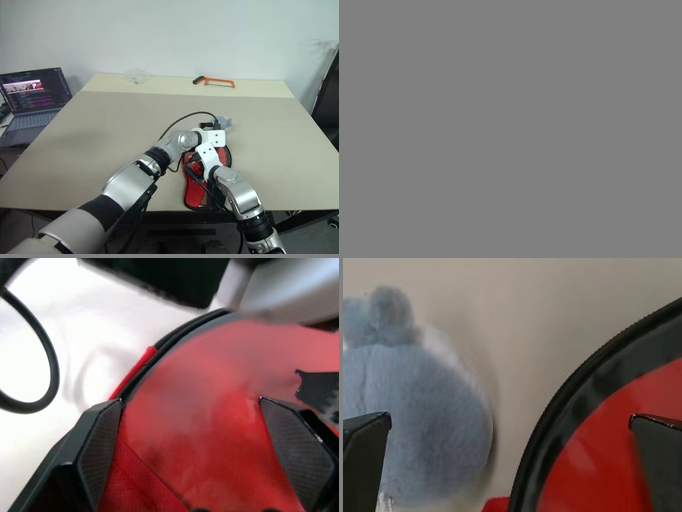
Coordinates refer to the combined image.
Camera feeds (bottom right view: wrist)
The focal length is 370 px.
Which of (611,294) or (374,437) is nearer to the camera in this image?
(374,437)

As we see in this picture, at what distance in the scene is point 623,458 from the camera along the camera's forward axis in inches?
4.61

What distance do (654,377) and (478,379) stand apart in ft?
0.267

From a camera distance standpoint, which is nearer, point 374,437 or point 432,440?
point 374,437

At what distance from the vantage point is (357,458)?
73 mm

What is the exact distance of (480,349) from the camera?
183 mm

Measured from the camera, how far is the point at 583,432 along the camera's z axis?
0.421 feet

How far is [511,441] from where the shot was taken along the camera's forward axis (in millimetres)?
158

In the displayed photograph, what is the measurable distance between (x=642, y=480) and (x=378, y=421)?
0.255 feet

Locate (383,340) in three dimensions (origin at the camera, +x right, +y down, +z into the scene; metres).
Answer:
(-0.054, -0.019, 0.150)

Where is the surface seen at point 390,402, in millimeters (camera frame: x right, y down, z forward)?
(-49, 7, 144)

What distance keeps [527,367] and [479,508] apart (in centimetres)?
6.6

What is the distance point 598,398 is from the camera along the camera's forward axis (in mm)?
127

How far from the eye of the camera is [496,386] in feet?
0.553

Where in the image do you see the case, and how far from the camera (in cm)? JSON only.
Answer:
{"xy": [666, 448], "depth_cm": 8.8}

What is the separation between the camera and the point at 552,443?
5.30 inches
